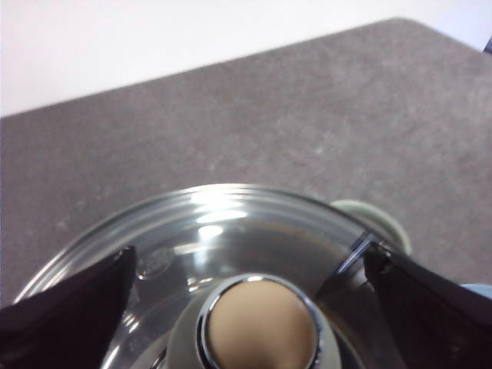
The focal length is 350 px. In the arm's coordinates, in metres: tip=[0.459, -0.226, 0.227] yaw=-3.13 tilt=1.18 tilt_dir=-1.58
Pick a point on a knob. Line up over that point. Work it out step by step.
Knob: at (260, 327)
Spot straight below the gripper: (249, 280)
Offset right in the image ≈ 0.005 m
Offset up in the image ≈ -0.019 m
Image right, in the arm's axes = (cos(yaw), sin(yaw)) = (cos(-3.13), sin(-3.13)) = (-1.000, -0.012)
Image up, in the arm's axes = (-sin(yaw), cos(yaw)) = (0.012, -1.000)
Move = offset right * image right + offset up * image up = 0.005 * (-1.000, -0.012) + (-0.019) * (0.012, -1.000) = (-0.005, 0.019) m
New position = tip + move = (0.459, -0.226) + (-0.005, 0.019) = (0.454, -0.207) m
Distance to move = sqrt((-0.005)^2 + 0.019^2) = 0.01965 m
Lined up to begin with (within 0.02 m)? 0.01965 < 0.02, so yes
